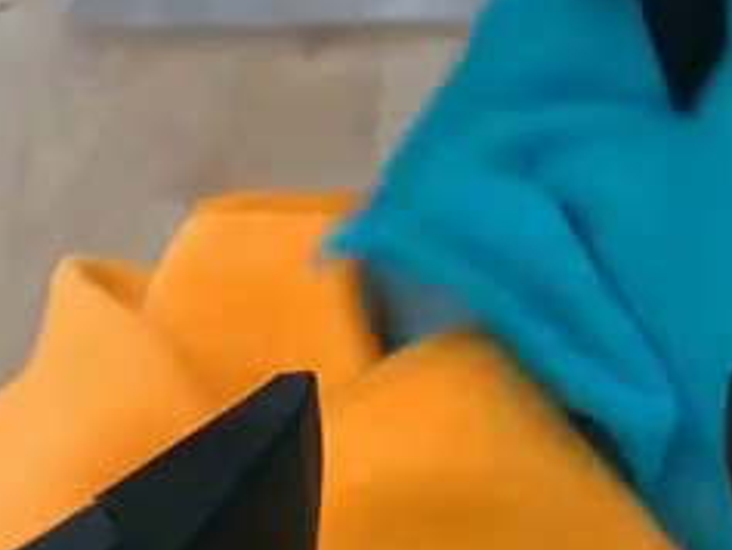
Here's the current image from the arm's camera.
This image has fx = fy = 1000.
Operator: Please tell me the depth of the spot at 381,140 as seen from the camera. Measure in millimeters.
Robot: 336 mm
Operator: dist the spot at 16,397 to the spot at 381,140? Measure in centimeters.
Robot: 15.1 cm
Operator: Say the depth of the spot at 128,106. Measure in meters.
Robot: 0.358 m
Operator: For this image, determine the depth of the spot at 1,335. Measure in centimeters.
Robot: 28.8 cm
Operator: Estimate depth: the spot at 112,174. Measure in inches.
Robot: 13.1 in
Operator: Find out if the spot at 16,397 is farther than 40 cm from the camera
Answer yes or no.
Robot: No
